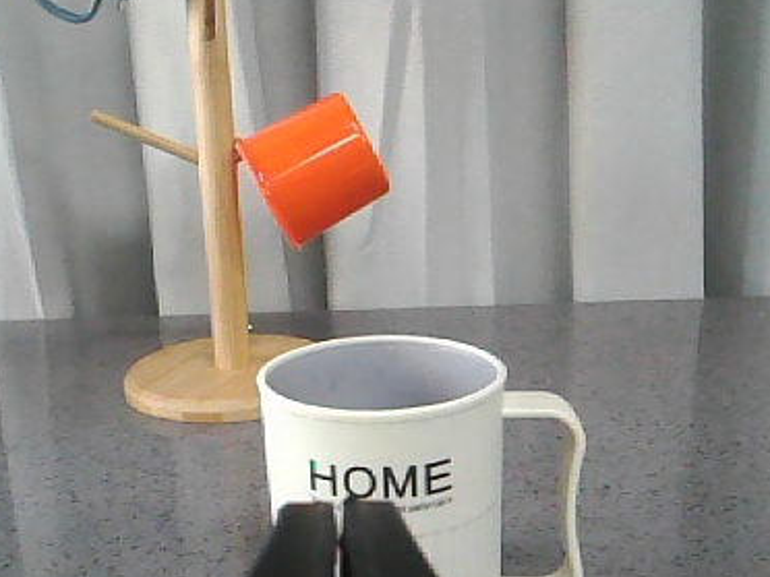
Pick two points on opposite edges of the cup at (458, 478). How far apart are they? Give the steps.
Real size ≈ 12.2 cm
Endpoints: (265, 367), (579, 548)
Size in the image = √((579 − 265)² + (548 − 367)²) = 362 px
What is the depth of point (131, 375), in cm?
61.2
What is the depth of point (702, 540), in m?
0.415
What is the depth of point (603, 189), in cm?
73.0
